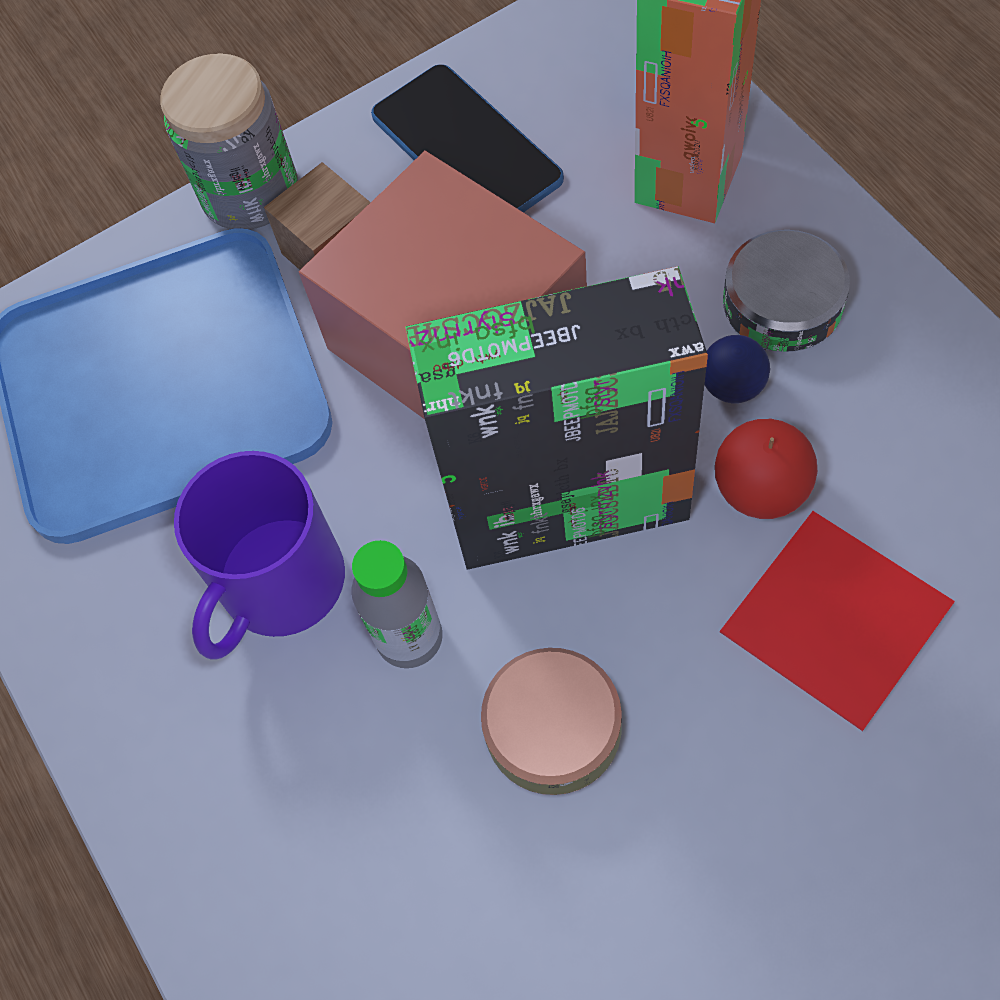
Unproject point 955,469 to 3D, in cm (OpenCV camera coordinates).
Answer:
(30.3, -2.0, 87.2)

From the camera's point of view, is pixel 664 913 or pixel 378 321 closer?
pixel 664 913

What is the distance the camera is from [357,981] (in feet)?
2.504

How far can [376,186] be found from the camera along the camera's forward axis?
40.00 inches

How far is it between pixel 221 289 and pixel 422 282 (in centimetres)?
20.4

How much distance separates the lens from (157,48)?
234.7cm

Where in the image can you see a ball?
[736,369]

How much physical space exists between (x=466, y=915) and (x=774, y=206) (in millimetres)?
554

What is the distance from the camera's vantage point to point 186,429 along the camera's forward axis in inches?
36.68

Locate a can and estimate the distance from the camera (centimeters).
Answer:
(552, 721), 78.4 centimeters

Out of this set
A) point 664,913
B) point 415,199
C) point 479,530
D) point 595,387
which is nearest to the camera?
point 595,387

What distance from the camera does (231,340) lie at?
0.961 metres

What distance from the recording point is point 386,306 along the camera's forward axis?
849mm

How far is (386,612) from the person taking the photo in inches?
30.00

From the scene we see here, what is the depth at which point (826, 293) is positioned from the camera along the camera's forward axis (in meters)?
0.898

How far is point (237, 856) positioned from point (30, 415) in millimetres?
363

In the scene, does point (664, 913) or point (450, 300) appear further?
point (450, 300)

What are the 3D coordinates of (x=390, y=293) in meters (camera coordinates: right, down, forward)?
(-0.071, -0.135, 0.853)

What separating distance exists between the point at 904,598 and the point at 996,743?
0.103m
